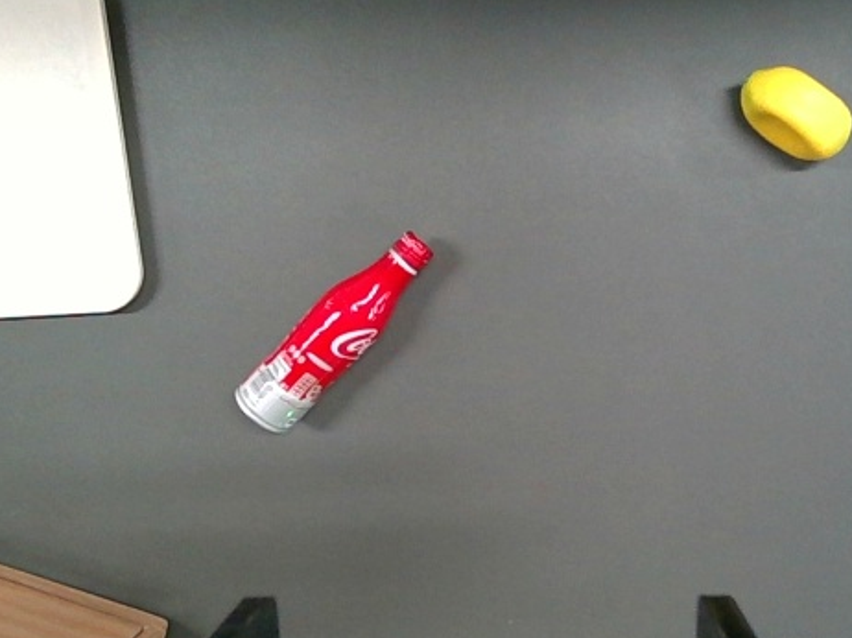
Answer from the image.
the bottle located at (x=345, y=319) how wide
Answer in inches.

2.0 inches

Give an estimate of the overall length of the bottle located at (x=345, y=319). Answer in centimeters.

18.5 centimeters

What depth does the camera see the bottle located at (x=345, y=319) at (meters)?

0.524 meters

